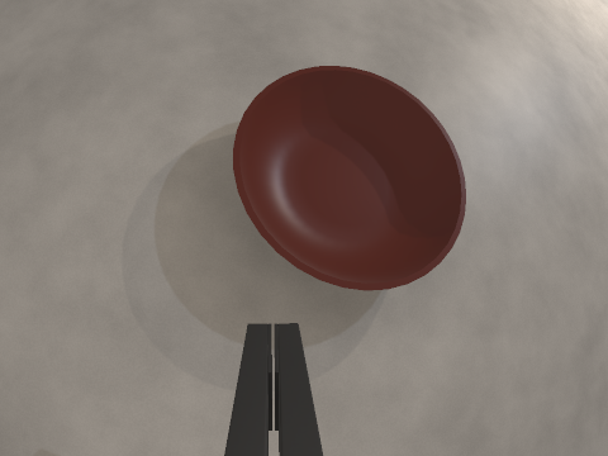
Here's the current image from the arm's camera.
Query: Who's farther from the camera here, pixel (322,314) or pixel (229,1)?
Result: pixel (229,1)
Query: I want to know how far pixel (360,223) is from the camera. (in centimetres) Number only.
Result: 18.5
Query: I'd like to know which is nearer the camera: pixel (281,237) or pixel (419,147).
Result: pixel (281,237)
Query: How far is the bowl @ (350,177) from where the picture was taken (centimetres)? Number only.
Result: 19.2
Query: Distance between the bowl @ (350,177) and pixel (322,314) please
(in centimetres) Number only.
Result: 6.9
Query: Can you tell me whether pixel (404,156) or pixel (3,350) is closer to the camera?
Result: pixel (3,350)
